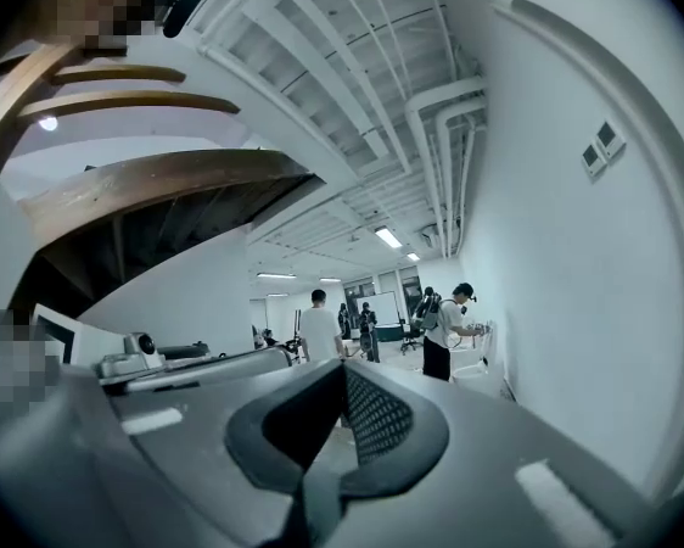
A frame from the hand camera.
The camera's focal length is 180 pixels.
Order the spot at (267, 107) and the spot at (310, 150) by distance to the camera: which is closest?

The spot at (267, 107).

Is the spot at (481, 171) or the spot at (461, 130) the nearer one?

The spot at (461, 130).

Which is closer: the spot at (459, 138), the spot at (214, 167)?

The spot at (214, 167).

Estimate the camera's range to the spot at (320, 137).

1.094 m.

